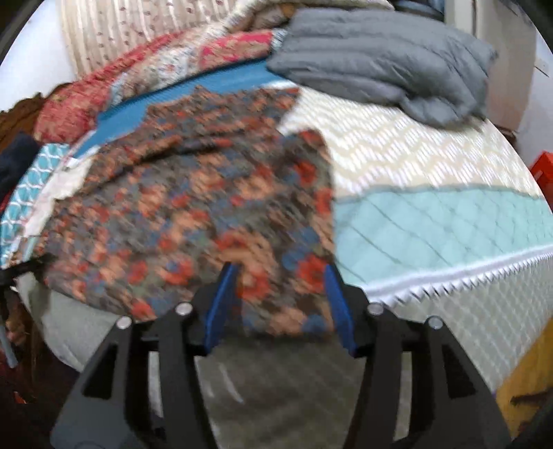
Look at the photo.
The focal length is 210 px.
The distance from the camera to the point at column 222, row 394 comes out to 10.3 cm.
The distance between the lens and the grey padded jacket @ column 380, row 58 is 22.1 cm.
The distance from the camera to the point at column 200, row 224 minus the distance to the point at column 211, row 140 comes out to -5.8 cm.
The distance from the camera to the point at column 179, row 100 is 37.8 cm.
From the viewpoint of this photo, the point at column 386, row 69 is 22.2 cm away.
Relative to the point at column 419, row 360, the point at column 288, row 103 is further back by 22.3 cm.
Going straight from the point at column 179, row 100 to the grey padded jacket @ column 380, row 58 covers 40.4 cm.
